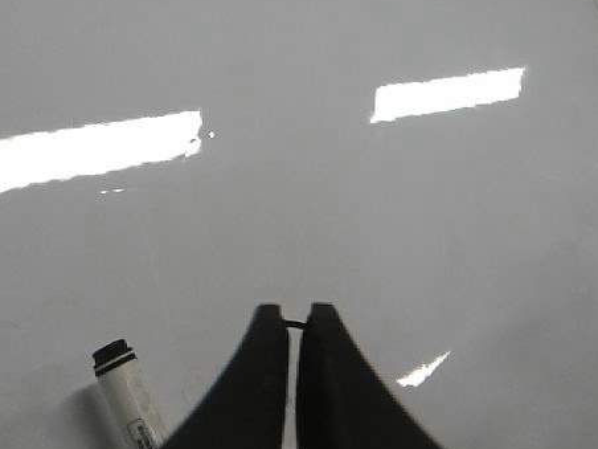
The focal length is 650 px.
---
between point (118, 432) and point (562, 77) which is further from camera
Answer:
point (562, 77)
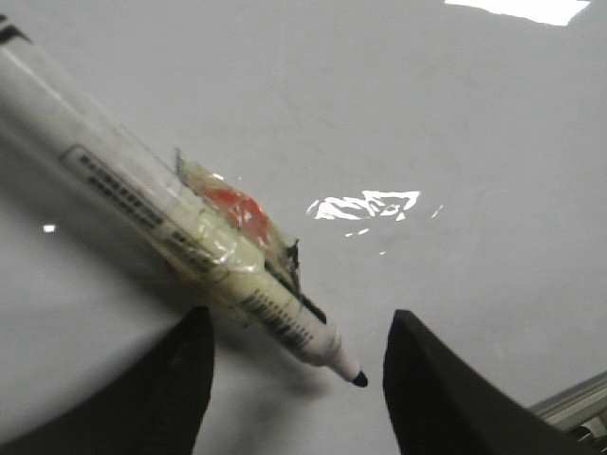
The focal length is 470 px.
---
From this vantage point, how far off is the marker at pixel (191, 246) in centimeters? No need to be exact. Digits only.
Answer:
10
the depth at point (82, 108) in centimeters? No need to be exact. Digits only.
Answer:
9
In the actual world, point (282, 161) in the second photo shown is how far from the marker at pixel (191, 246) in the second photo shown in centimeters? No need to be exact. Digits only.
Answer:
6
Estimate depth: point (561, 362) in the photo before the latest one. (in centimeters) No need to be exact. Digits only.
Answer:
41
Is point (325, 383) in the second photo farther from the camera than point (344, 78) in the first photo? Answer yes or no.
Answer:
No
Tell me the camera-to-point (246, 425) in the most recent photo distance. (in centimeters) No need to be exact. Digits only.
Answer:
16
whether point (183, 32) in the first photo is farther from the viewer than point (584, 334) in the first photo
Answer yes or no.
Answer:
No
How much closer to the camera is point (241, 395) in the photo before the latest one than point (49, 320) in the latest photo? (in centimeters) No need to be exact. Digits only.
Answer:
4
